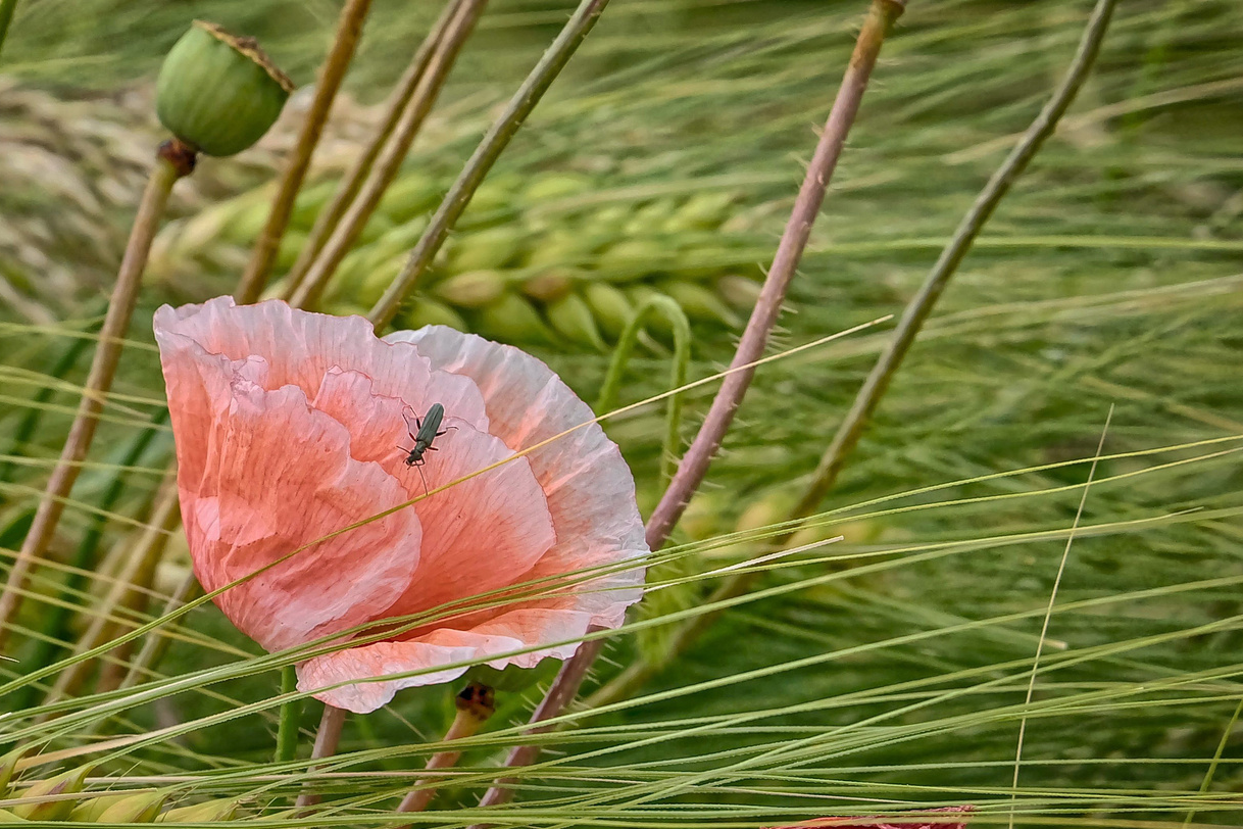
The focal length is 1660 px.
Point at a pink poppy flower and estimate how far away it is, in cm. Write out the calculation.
Pixel: (346, 467)
Opposite edges: (167, 396), (638, 595)
Apparent size = √((638 − 167)² + (595 − 396)²) = 511 px
Actual size ≈ 5.3 cm
Depth = focal length × actual size / apparent size = 1660 × 5.3 / 511 = 17.2 cm
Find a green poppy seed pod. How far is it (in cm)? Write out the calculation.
Pixel: (218, 92)
Opposite edges: (168, 53), (268, 127)
Apparent size = √((268 − 168)² + (127 − 53)²) = 124 px
Actual size ≈ 1.7 cm
Depth = focal length × actual size / apparent size = 1660 × 1.7 / 124 = 22.8 cm
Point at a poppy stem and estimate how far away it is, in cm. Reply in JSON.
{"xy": [81, 422], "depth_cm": 23.0}
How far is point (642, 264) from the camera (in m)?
0.314
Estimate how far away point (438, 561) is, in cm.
17.7
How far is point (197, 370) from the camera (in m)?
0.173
